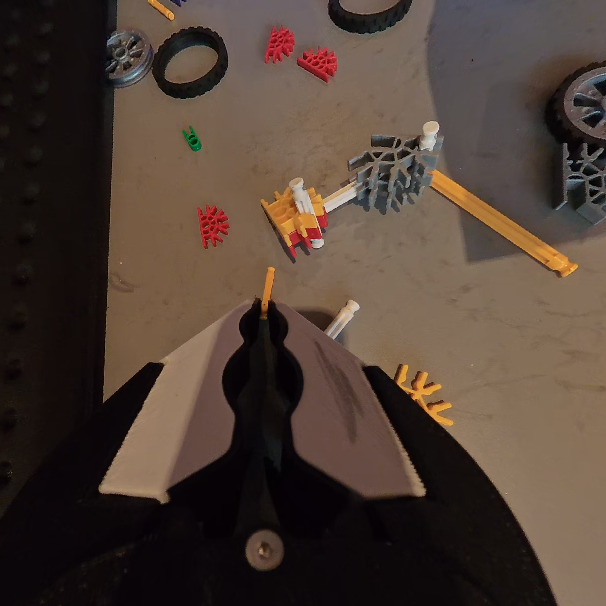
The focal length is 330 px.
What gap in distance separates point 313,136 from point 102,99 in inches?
5.01

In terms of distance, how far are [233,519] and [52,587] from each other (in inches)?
3.97

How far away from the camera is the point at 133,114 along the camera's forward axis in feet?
0.663

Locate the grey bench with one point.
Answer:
(514, 499)

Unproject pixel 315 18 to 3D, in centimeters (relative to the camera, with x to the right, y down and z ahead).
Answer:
(0.4, -16.1, 21.2)

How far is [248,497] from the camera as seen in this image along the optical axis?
0.129m

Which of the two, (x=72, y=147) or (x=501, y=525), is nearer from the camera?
(x=501, y=525)

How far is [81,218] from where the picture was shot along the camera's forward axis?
6.42 inches

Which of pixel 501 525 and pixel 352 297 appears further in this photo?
pixel 352 297

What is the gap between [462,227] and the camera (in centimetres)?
16.3

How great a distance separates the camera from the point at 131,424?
70mm

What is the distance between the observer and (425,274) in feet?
0.514

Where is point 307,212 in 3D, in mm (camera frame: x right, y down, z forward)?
(0, -38, 149)

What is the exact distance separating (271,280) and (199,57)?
15.5cm

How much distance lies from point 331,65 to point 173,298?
150mm

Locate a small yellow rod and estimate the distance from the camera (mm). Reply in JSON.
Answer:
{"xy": [268, 284], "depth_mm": 156}

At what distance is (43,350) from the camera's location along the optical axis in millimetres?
134

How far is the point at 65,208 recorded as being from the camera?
0.160 metres
